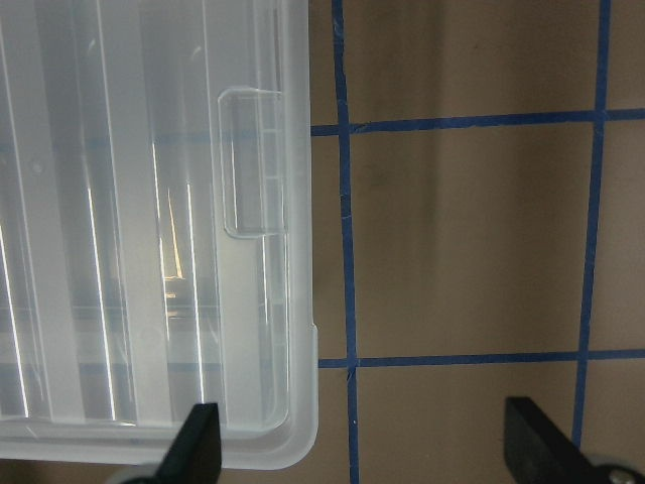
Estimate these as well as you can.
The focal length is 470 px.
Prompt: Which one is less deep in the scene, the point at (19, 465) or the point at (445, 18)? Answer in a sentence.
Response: Between the point at (19, 465) and the point at (445, 18), the one that comes first in depth is the point at (445, 18).

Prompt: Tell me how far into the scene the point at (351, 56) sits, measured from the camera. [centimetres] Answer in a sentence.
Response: The z-distance from the camera to the point at (351, 56) is 42.9 cm.

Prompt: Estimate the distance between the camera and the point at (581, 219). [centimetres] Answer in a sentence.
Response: From the lens, the point at (581, 219) is about 45.3 cm away.

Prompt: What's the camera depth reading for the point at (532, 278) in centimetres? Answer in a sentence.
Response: In this image, the depth of the point at (532, 278) is roughly 46.8 cm.

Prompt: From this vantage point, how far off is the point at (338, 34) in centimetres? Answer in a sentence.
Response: Relative to the camera, the point at (338, 34) sits at a depth of 42.5 cm.

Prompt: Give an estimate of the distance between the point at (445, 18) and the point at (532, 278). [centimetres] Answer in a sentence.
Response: Measured point to point, the point at (445, 18) and the point at (532, 278) are 26.1 cm apart.

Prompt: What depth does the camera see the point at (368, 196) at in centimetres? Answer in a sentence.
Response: Measured from the camera, the point at (368, 196) is 45.6 cm away.

